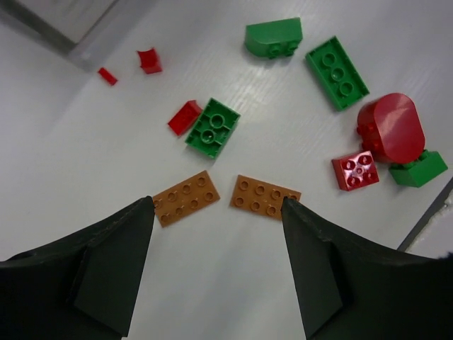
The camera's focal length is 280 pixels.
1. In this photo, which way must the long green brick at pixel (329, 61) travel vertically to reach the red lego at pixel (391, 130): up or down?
down
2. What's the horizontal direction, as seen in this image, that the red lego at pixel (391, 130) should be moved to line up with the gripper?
left
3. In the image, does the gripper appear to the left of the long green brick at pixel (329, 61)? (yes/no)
Yes.
